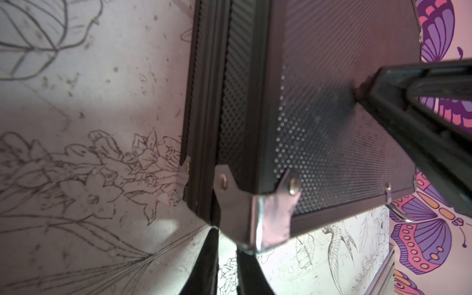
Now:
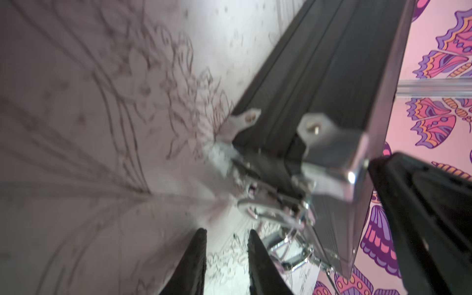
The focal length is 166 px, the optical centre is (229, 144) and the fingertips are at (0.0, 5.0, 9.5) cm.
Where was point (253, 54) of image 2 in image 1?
[175, 75]
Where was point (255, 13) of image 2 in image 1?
[149, 35]
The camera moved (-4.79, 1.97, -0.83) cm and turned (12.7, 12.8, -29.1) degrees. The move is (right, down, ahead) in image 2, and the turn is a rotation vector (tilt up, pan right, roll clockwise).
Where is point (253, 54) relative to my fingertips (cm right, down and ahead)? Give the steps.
In image 1: (175, 75)
Lens distortion: small
Without the rotation = (175, 75) rotated by (-12.7, -12.8, 29.1) degrees = (171, 84)
Disparity in x = 171 − 253 = -82 px
Pixels from centre = 171 − 229 = -58 px
Depth = (focal length × move right − pixels from centre × move ahead) / disparity = (166 × (-4.79) − (-58) × (-0.83)) / (-82) = (-795.14 − 48.14) / (-82) = -843.28 / (-82) = 10.3 cm
Right of the camera ≈ 1.5 cm
Down from the camera ≈ -5.2 cm
From the fingertips = (right, down, depth) − fingertips = (1.5, -5.2, 10.3) − (0.0, 5.0, 9.5) = (1.5, -10.2, 0.8) cm
Between the fingers? no
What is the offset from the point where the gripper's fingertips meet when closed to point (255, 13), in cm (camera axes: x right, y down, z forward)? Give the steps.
In image 1: (149, 35)
Lens distortion: small
Without the rotation = (149, 35) rotated by (-12.7, -12.8, 29.1) degrees = (169, 42)
Disparity in x = 169 − 255 = -86 px
Pixels from centre = 169 − 229 = -60 px
Depth = (focal length × move right − pixels from centre × move ahead) / disparity = (166 × (-4.79) − (-60) × (-0.83)) / (-86) = (-795.14 − 49.8) / (-86) = -844.94 / (-86) = 9.8 cm
Right of the camera ≈ 1.6 cm
Down from the camera ≈ -7.3 cm
From the fingertips = (right, down, depth) − fingertips = (1.6, -7.3, 9.8) − (0.0, 5.0, 9.5) = (1.6, -12.3, 0.3) cm
Between the fingers? no
